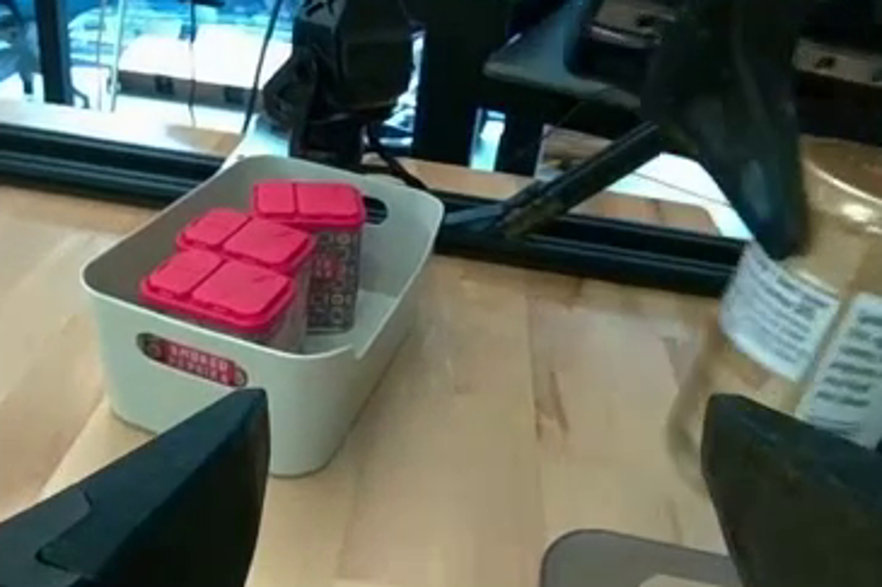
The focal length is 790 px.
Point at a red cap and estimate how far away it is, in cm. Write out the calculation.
Position in the image: (305, 204)
Edges: (252, 205), (363, 205)
Span in pixels = 363 - 252 = 111 px
Actual span ≈ 6.4 cm
Depth = focal length · actual span / span in pixels = 790 · 6.4 / 111 = 45.5 cm
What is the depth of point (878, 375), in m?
0.217
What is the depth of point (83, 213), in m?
0.580
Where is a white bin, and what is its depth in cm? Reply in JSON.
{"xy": [317, 382], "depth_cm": 34.8}
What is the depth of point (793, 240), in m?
0.215
